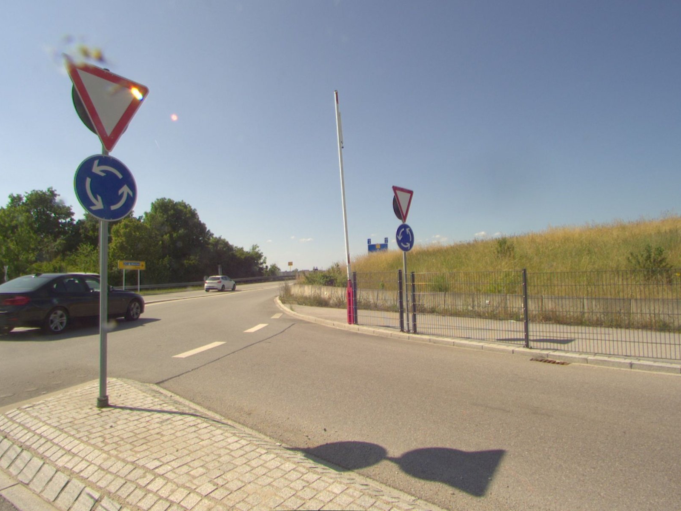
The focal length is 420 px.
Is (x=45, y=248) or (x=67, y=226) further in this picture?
(x=67, y=226)

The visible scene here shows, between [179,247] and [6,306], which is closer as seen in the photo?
[6,306]

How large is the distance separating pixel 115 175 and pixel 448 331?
26.4ft

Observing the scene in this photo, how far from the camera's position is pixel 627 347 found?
791cm

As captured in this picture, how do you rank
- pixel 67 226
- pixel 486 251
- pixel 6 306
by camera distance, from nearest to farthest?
pixel 6 306, pixel 486 251, pixel 67 226

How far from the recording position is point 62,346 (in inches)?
312

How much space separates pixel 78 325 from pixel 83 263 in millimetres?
36434

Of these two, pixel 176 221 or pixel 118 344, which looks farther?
pixel 176 221

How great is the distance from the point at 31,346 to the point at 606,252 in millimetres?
19562

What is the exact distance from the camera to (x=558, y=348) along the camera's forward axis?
7.64 metres

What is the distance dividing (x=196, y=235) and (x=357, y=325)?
199ft

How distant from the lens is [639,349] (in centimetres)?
767

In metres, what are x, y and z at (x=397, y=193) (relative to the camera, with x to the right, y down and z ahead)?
(1.19, -1.27, 8.94)

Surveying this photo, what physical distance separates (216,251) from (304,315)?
5483cm

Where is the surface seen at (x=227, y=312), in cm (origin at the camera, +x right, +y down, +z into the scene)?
(-406, 197, 1467)

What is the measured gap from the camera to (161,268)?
49797mm

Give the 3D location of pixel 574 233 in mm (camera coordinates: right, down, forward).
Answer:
(11624, -1058, 21506)

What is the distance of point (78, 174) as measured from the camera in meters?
3.56

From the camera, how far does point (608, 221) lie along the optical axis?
2358 cm

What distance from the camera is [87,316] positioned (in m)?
10.6

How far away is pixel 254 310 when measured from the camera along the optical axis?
15720 millimetres

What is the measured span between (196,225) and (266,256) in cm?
1361

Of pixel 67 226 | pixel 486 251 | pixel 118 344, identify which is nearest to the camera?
pixel 118 344
